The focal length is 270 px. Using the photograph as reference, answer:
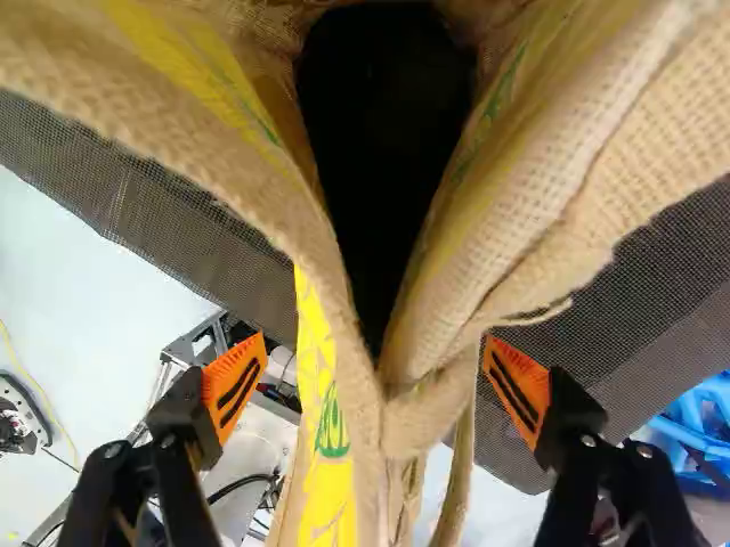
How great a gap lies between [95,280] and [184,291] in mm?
415

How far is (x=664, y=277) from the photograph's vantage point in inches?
13.12

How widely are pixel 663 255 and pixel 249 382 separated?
468mm

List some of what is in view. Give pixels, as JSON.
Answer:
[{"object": "strap", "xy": [454, 486]}]

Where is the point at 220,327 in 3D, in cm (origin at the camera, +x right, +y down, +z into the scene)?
(-37.2, 10.6, 65.7)

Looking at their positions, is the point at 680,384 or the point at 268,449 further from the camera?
the point at 268,449

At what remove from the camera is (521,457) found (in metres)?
0.461

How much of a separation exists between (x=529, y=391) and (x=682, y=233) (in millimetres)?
366

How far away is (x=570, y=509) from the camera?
0.268 ft

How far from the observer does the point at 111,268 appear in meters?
1.139

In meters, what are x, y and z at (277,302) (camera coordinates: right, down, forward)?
(-0.139, 0.027, 0.391)

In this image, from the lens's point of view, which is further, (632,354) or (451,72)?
(632,354)

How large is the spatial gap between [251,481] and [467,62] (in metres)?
0.750

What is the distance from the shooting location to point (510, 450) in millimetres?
459

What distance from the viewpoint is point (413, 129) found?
0.306 m

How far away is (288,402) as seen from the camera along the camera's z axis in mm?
651

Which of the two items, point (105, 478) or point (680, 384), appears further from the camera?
point (680, 384)

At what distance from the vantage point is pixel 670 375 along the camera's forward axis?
14.90 inches
